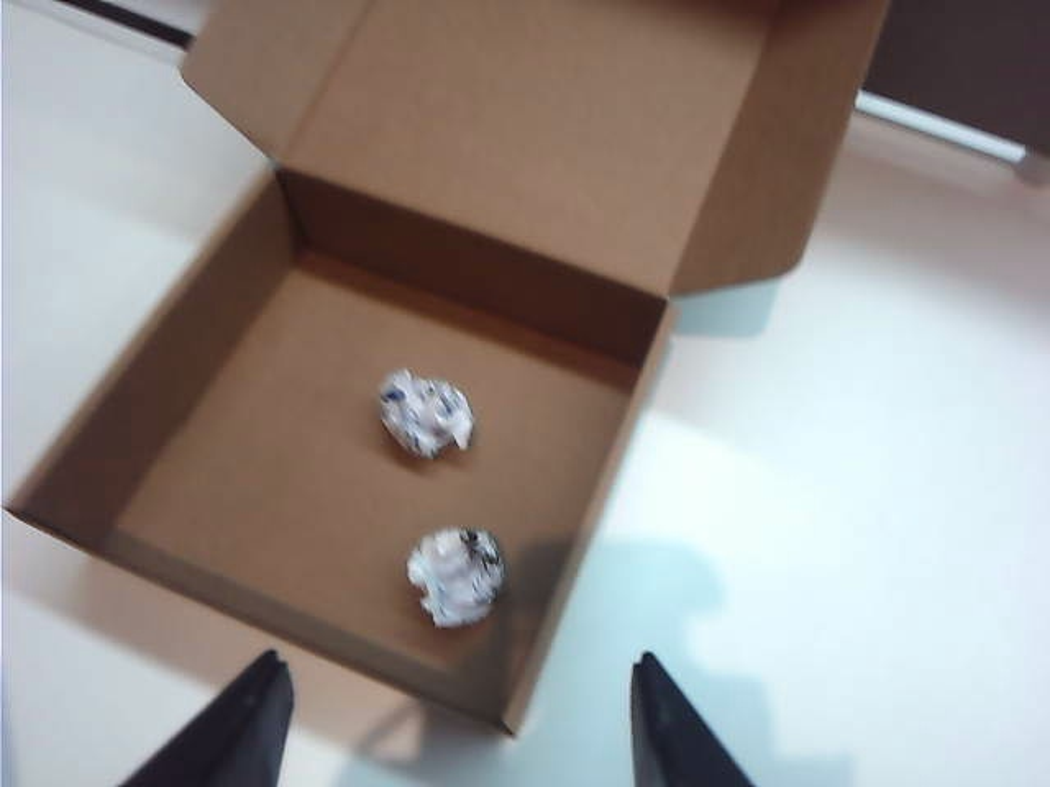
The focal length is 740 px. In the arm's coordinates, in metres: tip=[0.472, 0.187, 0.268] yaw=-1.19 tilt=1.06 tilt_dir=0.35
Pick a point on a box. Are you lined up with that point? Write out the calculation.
Box: pixel (197, 428)
Spot straight below the gripper: (483, 768)
Offset right in the picture ≈ -0.142 m
Offset up in the picture ≈ 0.140 m
Picture right, in the arm's axes = (cos(yaw), sin(yaw)) = (cos(-1.19), sin(-1.19)) = (0.372, -0.928)
Picture up, in the arm's axes = (-sin(yaw), cos(yaw)) = (0.928, 0.372)
Move = offset right * picture right + offset up * picture up = -0.142 * (0.372, -0.928) + 0.140 * (0.928, 0.372) = (0.077, 0.184) m
New position = tip + move = (0.472, 0.187) + (0.077, 0.184) = (0.549, 0.371) m
Distance to move = sqrt(0.077^2 + 0.184^2) = 0.199 m
Lined up (within 0.02 m)? 0.199 >= 0.02, so no
